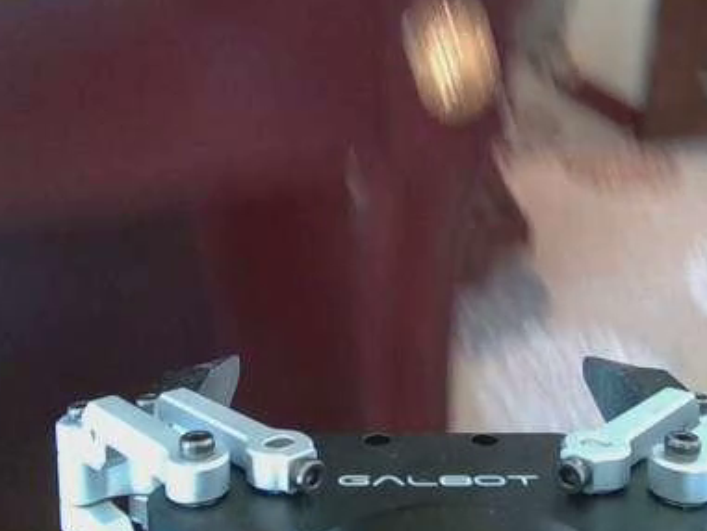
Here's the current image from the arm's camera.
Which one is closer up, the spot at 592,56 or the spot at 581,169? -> spot at 581,169
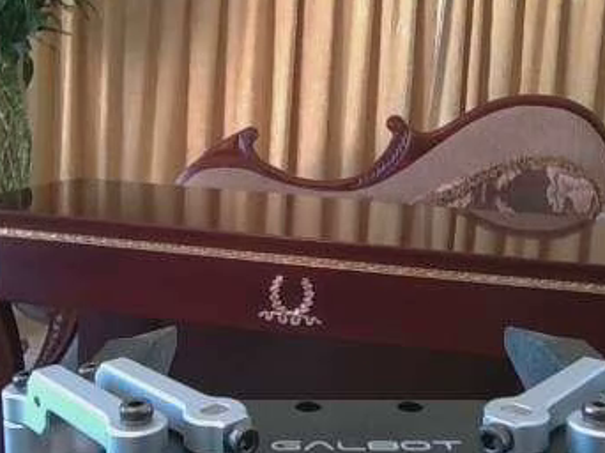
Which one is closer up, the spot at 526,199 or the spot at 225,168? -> spot at 526,199
